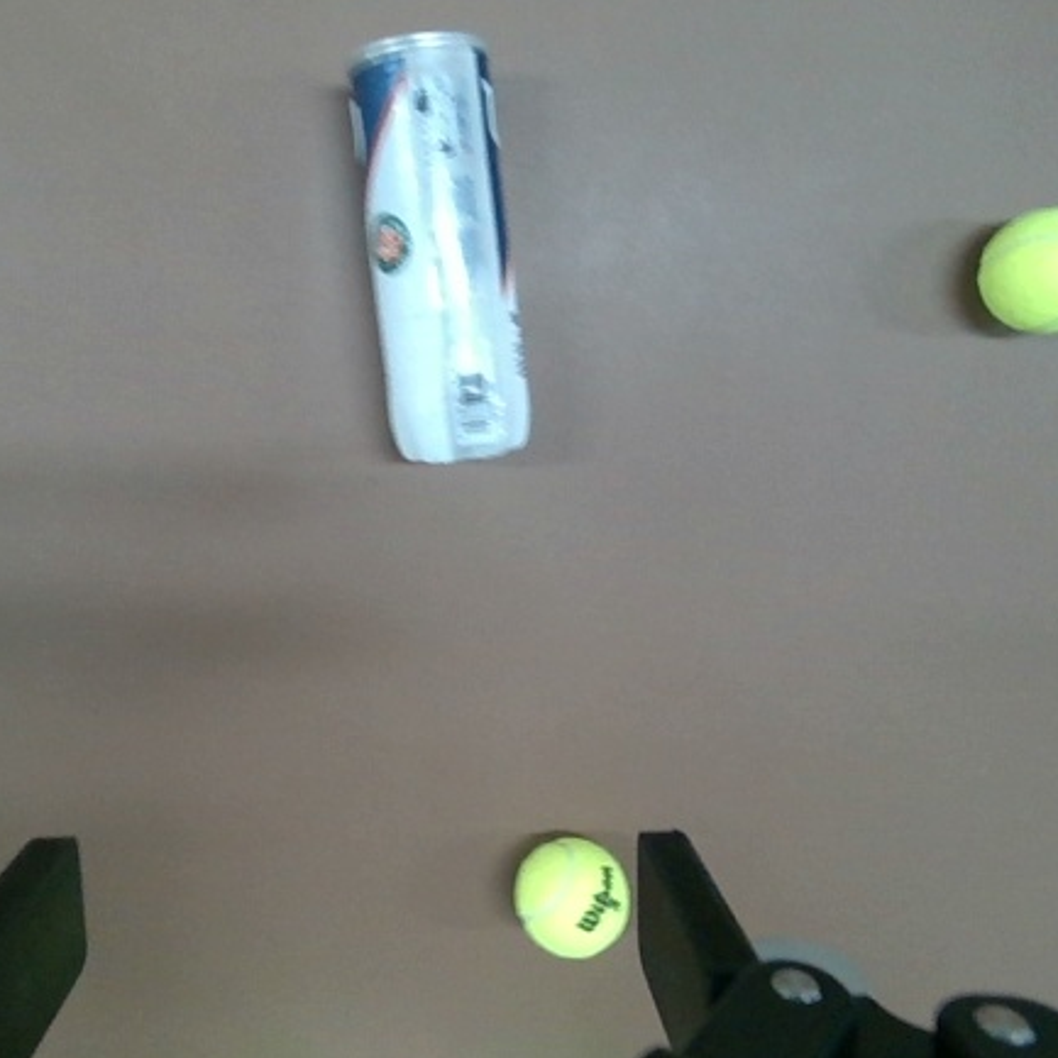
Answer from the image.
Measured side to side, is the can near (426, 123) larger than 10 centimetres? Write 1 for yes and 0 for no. 0
